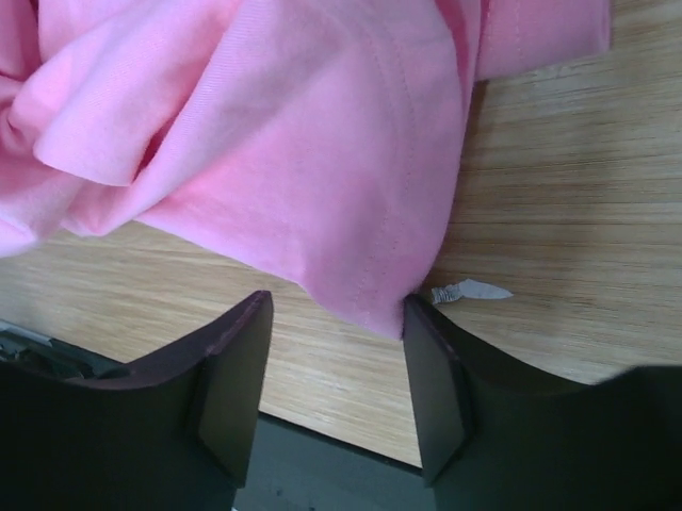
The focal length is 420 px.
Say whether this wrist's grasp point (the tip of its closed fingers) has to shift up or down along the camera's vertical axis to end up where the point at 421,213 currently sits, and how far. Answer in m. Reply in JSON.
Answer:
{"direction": "up", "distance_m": 0.030}

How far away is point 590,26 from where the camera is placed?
3.64 inches

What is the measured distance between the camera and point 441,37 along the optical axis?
0.098 meters

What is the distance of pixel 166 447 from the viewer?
6.5 centimetres

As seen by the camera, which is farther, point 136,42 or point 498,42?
point 136,42

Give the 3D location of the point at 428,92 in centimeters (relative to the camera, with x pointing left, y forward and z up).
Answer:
(-2.1, 10.3, 4.0)

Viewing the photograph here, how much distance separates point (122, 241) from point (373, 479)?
0.192m

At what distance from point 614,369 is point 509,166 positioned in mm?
68

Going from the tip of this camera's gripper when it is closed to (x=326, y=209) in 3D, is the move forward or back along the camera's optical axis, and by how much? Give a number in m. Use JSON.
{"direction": "back", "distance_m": 0.020}

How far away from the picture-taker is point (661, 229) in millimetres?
101

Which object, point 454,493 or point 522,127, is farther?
point 522,127

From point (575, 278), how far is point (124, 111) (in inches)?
5.81

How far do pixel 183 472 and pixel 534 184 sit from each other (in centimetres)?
10.6

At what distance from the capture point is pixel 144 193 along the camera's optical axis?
0.497 feet

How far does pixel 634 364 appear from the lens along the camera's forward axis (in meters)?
0.118

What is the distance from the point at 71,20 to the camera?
156 mm

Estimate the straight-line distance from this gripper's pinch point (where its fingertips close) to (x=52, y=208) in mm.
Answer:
125

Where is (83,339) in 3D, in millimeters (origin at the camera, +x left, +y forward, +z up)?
(217, 346, -70)

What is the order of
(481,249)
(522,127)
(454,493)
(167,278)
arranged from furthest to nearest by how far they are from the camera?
(167,278) > (481,249) > (522,127) > (454,493)

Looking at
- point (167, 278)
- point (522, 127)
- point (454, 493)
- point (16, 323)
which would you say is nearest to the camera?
point (454, 493)

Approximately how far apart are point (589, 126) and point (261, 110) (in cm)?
8.7

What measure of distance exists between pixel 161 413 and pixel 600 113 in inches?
4.40

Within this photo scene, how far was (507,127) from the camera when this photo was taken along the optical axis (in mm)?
110

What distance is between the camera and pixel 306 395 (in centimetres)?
20.9

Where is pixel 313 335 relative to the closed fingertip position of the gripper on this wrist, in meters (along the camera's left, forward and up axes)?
(0.010, 0.038, -0.018)

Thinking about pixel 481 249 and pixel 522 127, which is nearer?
pixel 522 127

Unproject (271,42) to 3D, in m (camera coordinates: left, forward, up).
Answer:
(0.018, 0.106, 0.054)
